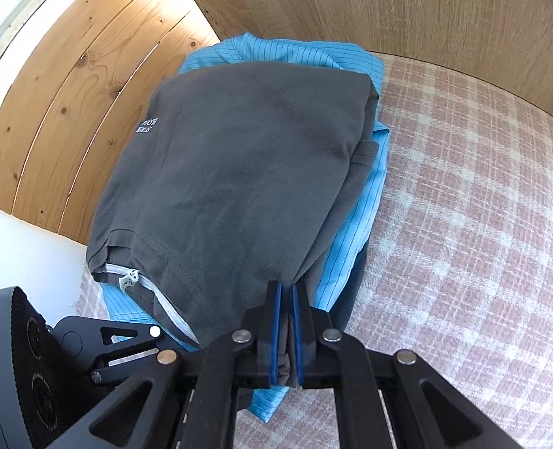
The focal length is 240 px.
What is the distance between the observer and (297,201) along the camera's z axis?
0.457ft

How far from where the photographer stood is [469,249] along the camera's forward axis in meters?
0.151

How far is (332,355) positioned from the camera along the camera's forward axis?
7.0cm

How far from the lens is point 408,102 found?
194mm

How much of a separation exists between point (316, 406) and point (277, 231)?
15.7 cm

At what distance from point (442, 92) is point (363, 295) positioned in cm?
21.8

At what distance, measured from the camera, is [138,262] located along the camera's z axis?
0.163 metres

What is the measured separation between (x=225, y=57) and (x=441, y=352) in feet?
1.110

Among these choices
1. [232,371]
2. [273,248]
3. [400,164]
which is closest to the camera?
[232,371]

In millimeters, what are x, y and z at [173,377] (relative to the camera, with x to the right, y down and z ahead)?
(-30, 45, 56)

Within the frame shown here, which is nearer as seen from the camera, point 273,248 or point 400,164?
point 273,248

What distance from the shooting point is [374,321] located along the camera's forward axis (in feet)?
0.555

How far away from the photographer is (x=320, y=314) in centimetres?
9.2

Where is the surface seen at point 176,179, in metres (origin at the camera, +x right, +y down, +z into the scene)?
(-0.070, -0.032, 0.159)

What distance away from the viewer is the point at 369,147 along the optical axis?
0.470ft

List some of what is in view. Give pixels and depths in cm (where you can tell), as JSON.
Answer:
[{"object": "light blue striped garment", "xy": [284, 53], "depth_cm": 17.7}, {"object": "folded dark grey T-shirt", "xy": [237, 167], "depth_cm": 15.0}, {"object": "wooden panel", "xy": [403, 13]}]

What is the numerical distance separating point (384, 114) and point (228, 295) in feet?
0.687

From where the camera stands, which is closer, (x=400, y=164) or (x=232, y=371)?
(x=232, y=371)
